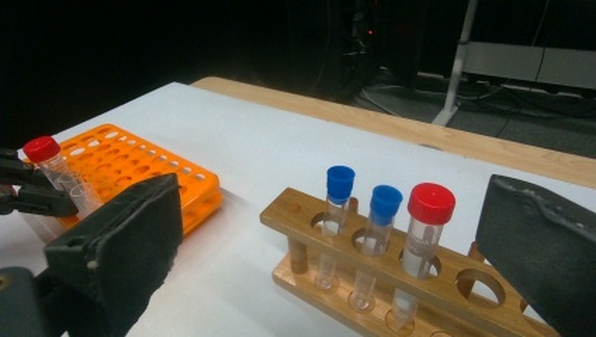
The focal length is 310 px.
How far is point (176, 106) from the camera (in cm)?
57.9
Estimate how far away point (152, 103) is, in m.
0.596
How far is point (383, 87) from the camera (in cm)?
205.5
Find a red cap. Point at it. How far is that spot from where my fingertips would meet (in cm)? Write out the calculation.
Where the fingertips would meet: at (321, 185), depth ≈ 11.2 cm
Red cap: at (430, 204), depth ≈ 14.3 cm
Ahead = object depth − fingertip depth = 14.3 − 11.2 = 3.1 cm
Right of the fingertips ≈ 5.4 cm
Down from the fingertips ≈ 1.0 cm
Total distance = √(ahead² + right² + down²) = √(3.1² + 5.4² + 1.0²) = 6.3 cm
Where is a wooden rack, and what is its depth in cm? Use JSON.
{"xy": [456, 312], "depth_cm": 15.3}
